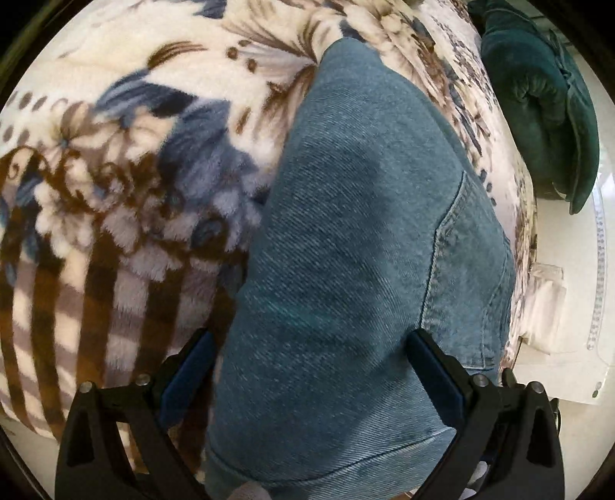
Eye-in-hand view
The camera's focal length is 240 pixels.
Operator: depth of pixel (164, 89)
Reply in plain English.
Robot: Pixel (164, 89) is at a depth of 6.7 cm.
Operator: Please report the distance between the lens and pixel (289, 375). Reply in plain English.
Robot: The camera sees pixel (289, 375) at a depth of 7.7 cm.
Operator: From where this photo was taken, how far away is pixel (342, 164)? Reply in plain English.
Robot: From the lens, pixel (342, 164) is about 8.4 cm away.
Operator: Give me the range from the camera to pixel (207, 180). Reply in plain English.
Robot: Looking through the camera, pixel (207, 180) is about 8.3 cm away.
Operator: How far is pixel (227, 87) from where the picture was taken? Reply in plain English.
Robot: The image puts pixel (227, 87) at a depth of 8.0 cm.
